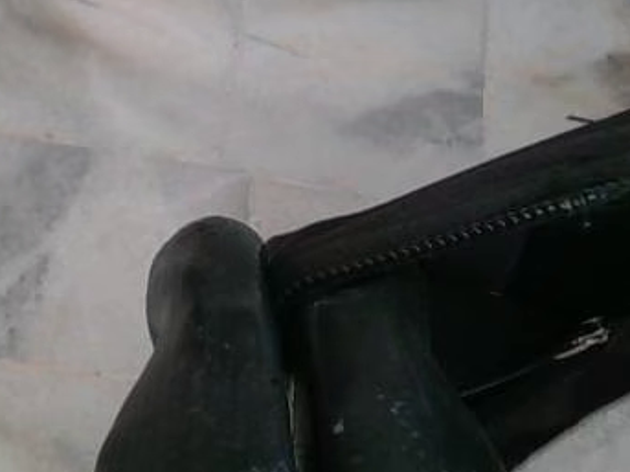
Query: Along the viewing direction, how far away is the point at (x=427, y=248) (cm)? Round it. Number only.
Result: 8
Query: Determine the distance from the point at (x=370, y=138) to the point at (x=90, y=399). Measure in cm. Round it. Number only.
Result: 44
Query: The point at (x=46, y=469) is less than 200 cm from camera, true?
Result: yes
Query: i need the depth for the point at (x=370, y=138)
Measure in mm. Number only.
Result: 885
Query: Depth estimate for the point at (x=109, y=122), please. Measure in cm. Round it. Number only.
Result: 79
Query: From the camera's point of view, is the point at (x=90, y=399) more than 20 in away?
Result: yes
